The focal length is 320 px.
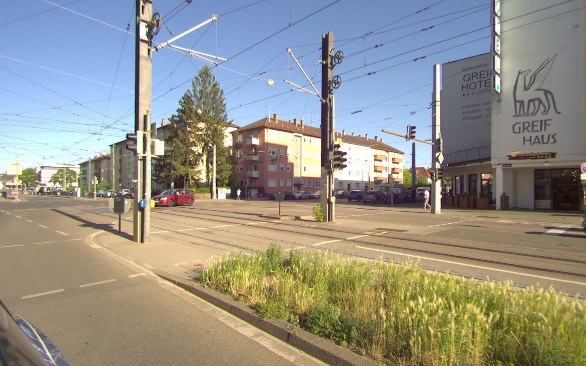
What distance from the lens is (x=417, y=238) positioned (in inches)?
382

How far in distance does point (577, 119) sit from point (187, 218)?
2427cm

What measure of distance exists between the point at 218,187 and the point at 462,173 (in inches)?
1529

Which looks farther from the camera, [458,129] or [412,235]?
[458,129]

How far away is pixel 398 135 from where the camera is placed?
18735 millimetres

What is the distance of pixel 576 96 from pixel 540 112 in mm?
1968

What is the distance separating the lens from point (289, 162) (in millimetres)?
58662

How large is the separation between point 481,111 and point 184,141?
1518 inches

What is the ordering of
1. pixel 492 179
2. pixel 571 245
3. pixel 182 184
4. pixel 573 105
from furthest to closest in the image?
pixel 182 184 → pixel 492 179 → pixel 573 105 → pixel 571 245

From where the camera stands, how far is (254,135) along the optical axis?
2207 inches

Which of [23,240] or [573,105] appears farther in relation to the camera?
[573,105]

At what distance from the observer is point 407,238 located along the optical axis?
9758 millimetres

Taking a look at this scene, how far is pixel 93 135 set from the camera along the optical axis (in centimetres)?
2236

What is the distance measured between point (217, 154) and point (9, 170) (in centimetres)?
2714

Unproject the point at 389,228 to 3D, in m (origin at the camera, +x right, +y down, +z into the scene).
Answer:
(3.74, 1.72, 12.32)

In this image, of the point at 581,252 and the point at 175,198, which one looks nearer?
the point at 581,252

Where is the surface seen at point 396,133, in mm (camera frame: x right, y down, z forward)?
(5968, -2779, 18430)

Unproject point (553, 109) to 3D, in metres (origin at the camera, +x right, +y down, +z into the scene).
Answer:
(17.03, -4.69, 20.84)

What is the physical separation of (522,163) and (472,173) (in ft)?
29.5

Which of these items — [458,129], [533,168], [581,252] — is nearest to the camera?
[581,252]

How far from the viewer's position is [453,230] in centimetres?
1156

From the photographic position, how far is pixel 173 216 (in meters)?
17.6

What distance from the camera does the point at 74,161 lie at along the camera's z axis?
43.9 meters
